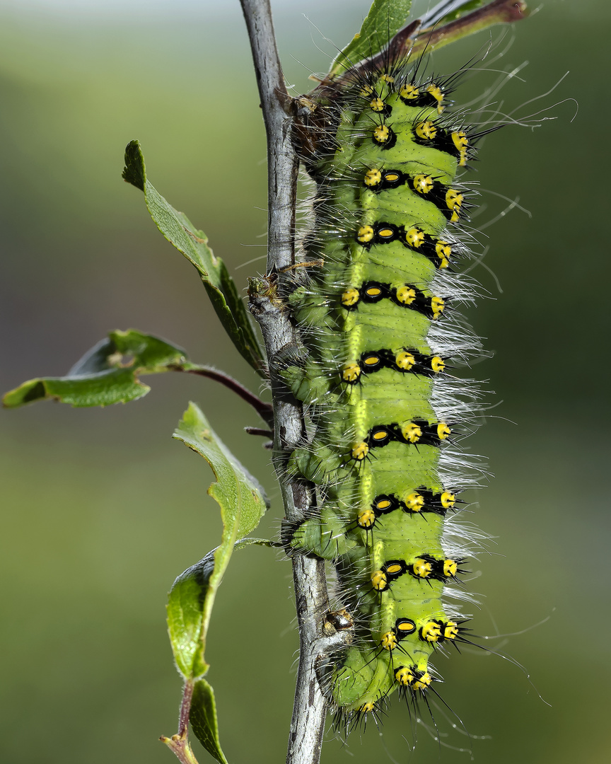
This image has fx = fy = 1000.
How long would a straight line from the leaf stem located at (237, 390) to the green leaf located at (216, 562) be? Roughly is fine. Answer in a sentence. I'd say 23 millimetres.
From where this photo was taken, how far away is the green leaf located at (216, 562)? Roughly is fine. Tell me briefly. Around 73 millimetres.
